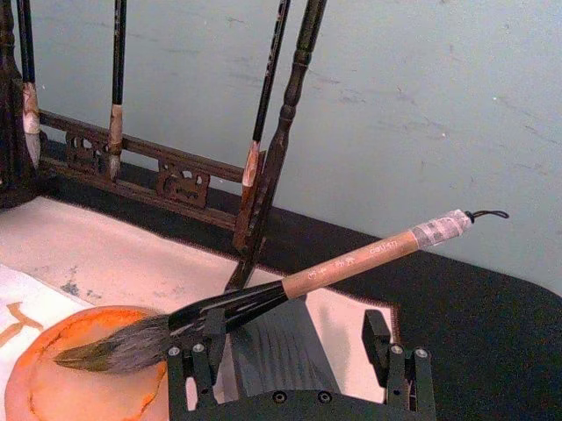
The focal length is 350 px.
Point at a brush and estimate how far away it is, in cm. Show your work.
Position in the image: (139, 346)
Opposite edges: (80, 369), (474, 212)
Size in pixels = √((474 − 80)² + (369 − 212)²) = 424 px
True size ≈ 24.3 cm
Depth = focal length × true size / size in pixels = 350 × 24.3 / 424 = 20.1 cm
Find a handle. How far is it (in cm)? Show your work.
Position in the image: (451, 224)
Opposite edges: (283, 288), (468, 218)
Size in pixels = √((468 − 283)² + (288 − 218)²) = 198 px
True size ≈ 11.3 cm
Depth = focal length × true size / size in pixels = 350 × 11.3 / 198 = 20.0 cm
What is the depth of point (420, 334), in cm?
31.8
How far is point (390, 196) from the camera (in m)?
0.457
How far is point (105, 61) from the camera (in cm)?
46.5
